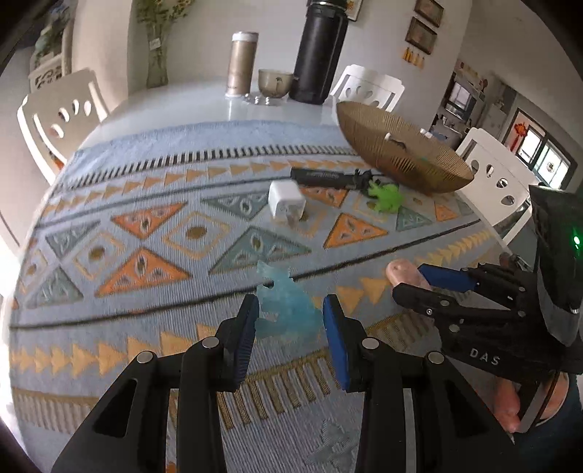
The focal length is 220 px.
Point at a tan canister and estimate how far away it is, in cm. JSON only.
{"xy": [242, 63], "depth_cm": 43.1}
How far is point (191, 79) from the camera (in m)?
0.662
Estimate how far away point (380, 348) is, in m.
0.071
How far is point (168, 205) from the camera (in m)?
0.195
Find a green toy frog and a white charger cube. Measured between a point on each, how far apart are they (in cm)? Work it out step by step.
Green toy frog: at (386, 197), depth ≈ 23.3 cm
White charger cube: at (286, 202), depth ≈ 19.1 cm
Offset across the image ≈ 11.5 cm
Depth offset = 23.3 - 19.1 = 4.2 cm
Distance = √(offset across the image² + depth offset²) = √(11.5² + 4.2²) = 12.2 cm
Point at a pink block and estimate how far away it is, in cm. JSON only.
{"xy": [402, 273], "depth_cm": 17.4}
